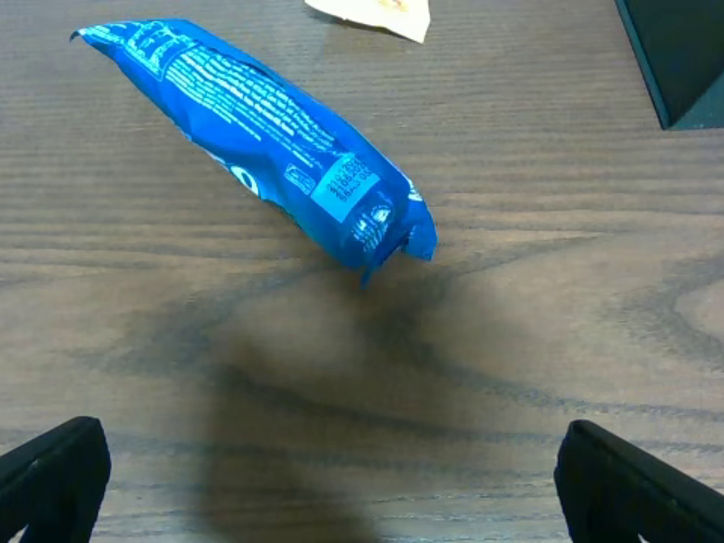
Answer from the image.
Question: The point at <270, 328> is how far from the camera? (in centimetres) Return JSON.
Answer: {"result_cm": 20.3}

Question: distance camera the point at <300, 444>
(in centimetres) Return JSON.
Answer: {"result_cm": 18.6}

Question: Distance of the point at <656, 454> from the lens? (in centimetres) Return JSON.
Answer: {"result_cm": 19.0}

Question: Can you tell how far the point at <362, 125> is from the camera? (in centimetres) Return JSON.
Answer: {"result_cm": 24.2}

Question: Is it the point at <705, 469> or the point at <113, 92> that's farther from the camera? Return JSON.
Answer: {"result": "point at <113, 92>"}

